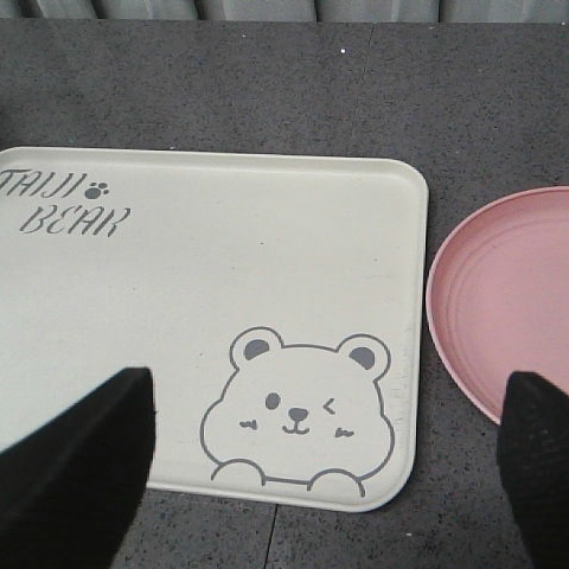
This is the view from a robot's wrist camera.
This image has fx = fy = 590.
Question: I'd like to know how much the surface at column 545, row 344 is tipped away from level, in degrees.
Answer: 0°

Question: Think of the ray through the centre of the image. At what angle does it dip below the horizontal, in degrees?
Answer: 53°

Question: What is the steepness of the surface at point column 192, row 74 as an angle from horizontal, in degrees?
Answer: 0°

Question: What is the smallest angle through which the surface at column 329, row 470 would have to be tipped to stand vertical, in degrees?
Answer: 89°

